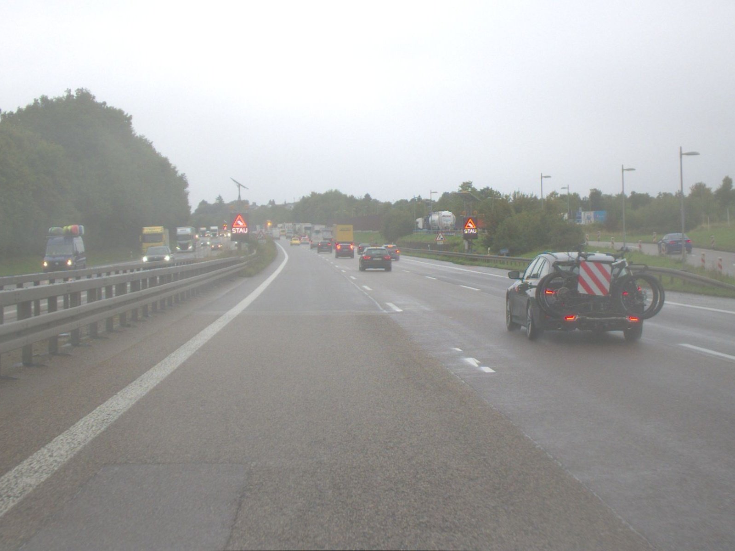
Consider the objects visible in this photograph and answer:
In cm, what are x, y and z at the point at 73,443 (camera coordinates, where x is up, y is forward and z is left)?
(-128, 1209, 226)

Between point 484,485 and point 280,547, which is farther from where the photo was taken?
point 484,485

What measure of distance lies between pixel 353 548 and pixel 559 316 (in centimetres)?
1573

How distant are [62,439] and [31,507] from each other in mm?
3240

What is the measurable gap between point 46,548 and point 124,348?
1546 centimetres

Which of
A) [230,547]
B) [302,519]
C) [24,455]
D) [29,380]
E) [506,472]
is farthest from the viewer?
[29,380]

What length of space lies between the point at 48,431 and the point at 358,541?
557 cm

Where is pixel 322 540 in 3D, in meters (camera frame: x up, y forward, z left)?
(-1.38, 8.23, 0.23)

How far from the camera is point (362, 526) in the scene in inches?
345

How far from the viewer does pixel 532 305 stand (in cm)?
2745

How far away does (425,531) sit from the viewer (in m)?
8.48

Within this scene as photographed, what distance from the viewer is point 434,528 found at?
28.6 feet

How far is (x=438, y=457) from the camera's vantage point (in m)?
11.4

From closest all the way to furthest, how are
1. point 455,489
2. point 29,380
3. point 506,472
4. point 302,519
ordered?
point 302,519 < point 455,489 < point 506,472 < point 29,380

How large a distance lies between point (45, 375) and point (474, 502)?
10.3 m

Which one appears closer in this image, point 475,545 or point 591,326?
point 475,545

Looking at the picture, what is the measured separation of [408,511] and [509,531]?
82 cm

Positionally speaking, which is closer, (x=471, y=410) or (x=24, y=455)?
(x=24, y=455)

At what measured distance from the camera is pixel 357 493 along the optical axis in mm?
9751

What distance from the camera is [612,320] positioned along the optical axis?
23272 millimetres

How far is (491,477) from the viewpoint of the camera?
1046 cm

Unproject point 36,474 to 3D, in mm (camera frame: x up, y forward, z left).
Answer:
(-1337, 10604, 2238)

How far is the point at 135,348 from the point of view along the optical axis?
77.4ft
